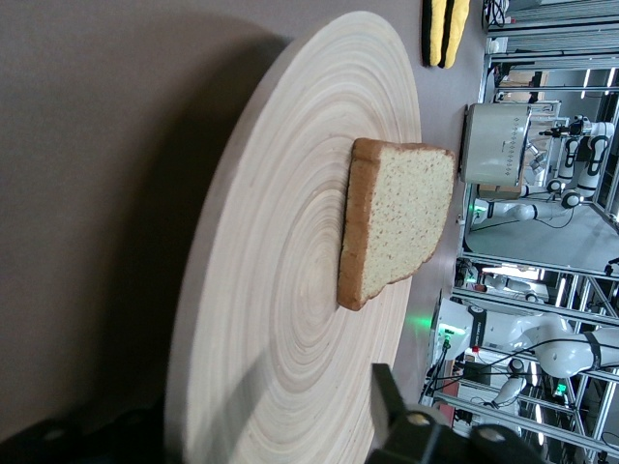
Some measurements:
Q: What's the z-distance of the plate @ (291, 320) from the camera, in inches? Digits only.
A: 8.0
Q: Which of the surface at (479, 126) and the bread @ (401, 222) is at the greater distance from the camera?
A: surface at (479, 126)
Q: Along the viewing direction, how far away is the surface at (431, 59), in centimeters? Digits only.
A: 47.4
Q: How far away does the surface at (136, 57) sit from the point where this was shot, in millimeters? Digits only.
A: 107
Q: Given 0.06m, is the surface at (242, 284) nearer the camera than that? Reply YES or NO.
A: NO
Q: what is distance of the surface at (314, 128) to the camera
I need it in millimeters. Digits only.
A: 173
